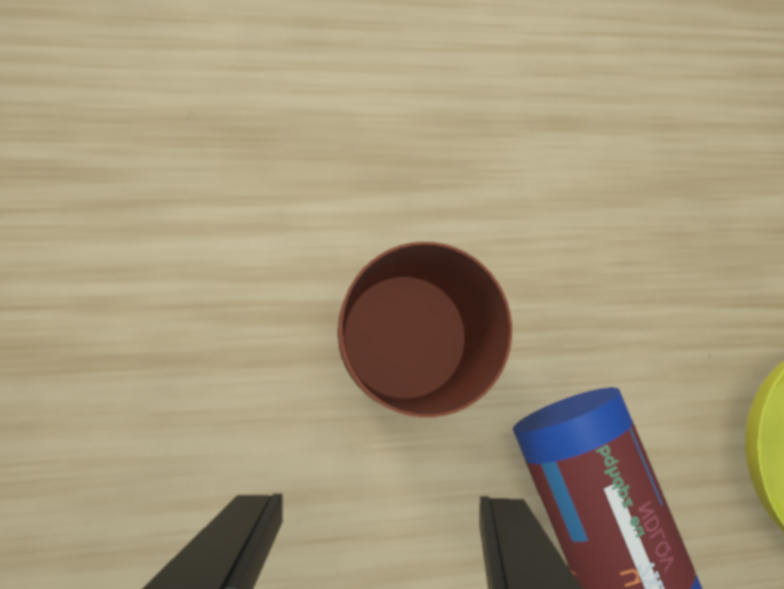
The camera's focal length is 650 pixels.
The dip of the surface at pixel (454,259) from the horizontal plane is 88 degrees.
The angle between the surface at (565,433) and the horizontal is 29 degrees.
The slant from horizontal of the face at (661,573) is 5 degrees.
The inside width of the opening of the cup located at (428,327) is 0.068 m.
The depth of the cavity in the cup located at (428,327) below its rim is 0.059 m.
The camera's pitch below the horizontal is 80 degrees.
